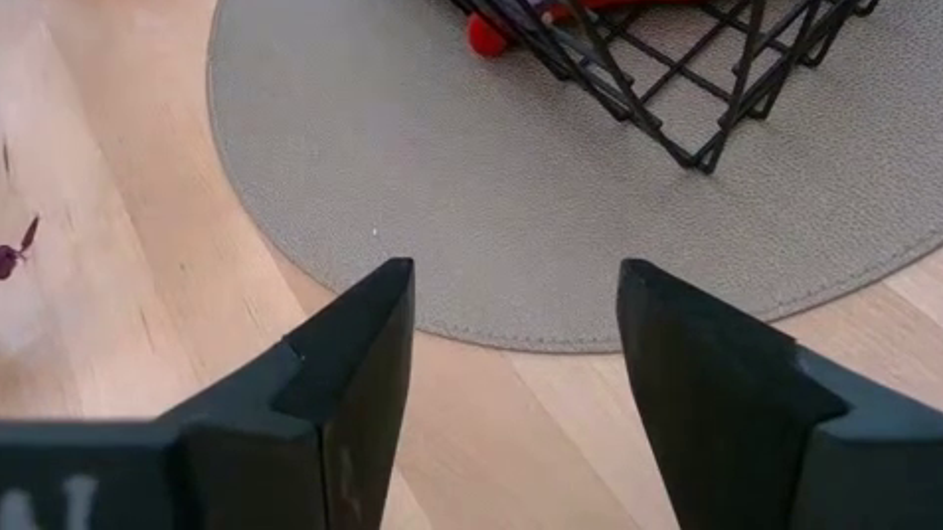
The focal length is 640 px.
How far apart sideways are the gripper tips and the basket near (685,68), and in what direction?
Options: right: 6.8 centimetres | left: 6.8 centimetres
right: 6.8 centimetres
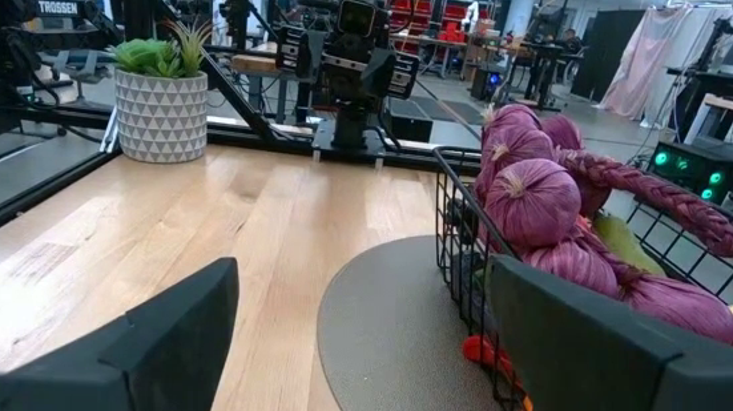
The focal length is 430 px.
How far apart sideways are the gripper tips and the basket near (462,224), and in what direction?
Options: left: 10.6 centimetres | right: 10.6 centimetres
right: 10.6 centimetres
